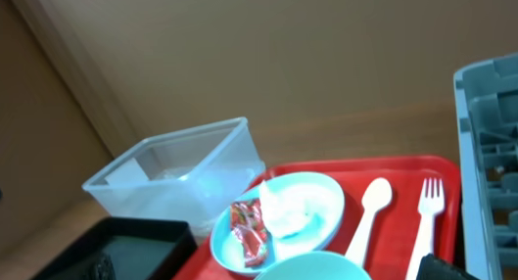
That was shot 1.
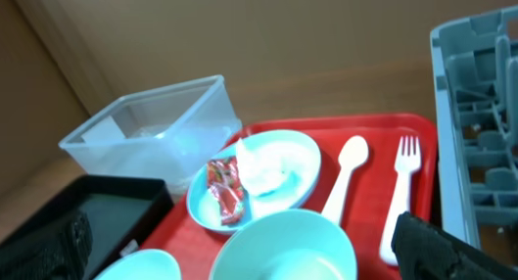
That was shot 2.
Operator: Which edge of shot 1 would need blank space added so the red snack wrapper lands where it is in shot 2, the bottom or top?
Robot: bottom
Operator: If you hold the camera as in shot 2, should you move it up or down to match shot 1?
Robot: up
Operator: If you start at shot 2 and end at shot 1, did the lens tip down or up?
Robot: up
